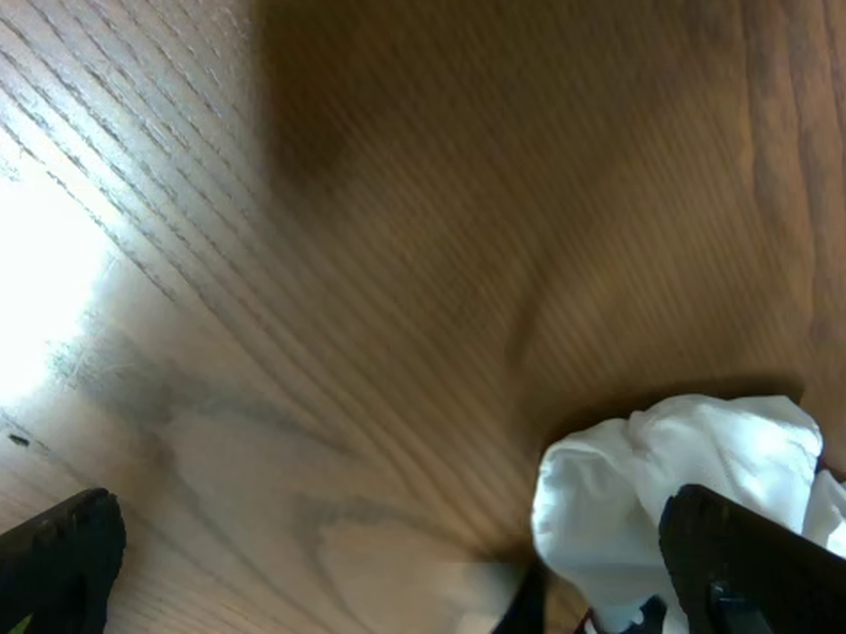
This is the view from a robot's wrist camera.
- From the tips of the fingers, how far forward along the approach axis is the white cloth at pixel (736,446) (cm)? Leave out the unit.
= 11.8
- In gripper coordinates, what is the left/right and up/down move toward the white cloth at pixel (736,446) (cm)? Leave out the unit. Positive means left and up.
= (-14.1, -8.0)
